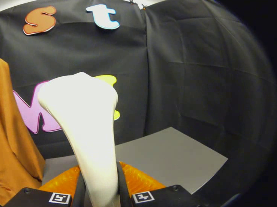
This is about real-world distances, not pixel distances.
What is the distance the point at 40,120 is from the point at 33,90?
18.9 centimetres

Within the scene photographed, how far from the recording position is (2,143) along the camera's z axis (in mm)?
113

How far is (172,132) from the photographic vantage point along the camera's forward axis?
487 mm

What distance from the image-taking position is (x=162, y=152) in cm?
36.6

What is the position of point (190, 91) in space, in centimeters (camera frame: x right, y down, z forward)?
(34.9, -9.2, 75.7)

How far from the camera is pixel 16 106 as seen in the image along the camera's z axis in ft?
0.560

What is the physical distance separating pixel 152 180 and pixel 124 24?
0.937m

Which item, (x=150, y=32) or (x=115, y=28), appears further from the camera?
(x=150, y=32)

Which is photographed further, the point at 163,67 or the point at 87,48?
the point at 163,67

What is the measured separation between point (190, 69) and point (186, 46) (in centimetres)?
17.5

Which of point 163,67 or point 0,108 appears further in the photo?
point 163,67

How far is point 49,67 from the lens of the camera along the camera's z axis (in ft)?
1.614

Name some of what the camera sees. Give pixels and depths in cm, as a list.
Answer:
- smooth cream plastic garment steamer [84,121]: 10.2 cm

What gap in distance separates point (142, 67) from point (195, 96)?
0.426 metres

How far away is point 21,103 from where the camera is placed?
403mm

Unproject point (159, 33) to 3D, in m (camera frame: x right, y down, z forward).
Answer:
(0.200, -0.581, 0.759)

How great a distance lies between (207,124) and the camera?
709 mm

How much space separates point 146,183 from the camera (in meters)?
0.086
